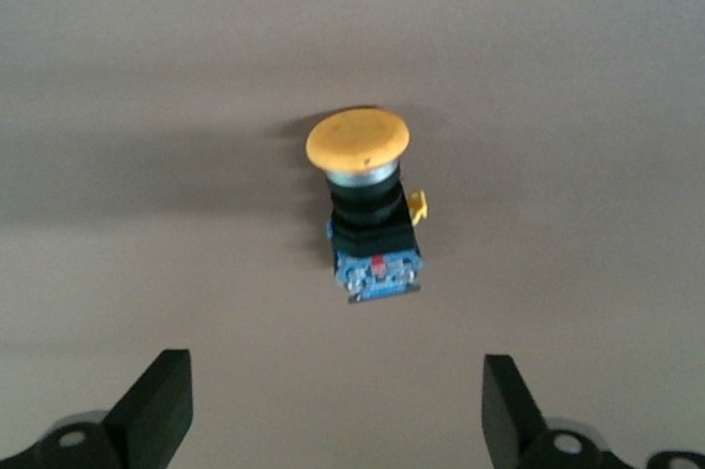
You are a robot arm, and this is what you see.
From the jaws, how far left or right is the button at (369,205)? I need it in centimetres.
Close to 0.9 centimeters to the right.
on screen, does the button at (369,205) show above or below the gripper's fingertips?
In the photo, the button at (369,205) is above the gripper's fingertips.
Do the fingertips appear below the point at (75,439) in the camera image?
No.
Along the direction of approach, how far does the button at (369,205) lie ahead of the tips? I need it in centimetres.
About 5.7 centimeters.
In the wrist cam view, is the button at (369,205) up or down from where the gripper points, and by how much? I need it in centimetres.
Approximately 4.7 centimeters up.
